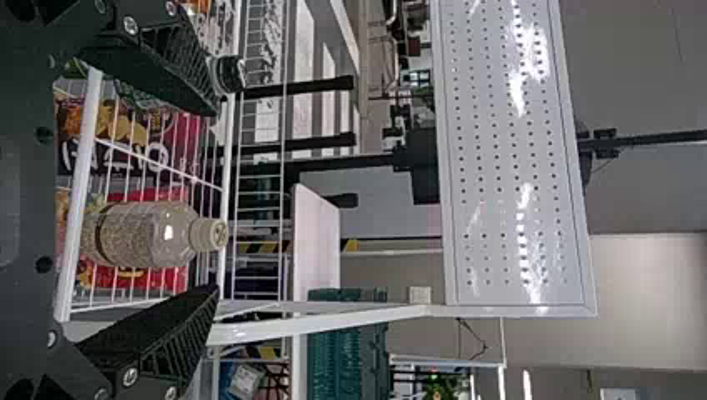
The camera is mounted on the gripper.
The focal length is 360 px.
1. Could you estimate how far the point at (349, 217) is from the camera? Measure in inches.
approx. 88.6 inches
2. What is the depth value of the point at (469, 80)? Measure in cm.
approx. 54.2 centimeters
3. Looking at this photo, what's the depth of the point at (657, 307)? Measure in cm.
approx. 181.4 centimeters
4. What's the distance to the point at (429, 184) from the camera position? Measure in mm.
approx. 1506 millimeters
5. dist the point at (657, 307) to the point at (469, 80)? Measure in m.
approx. 1.990 meters
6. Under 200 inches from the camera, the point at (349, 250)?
yes
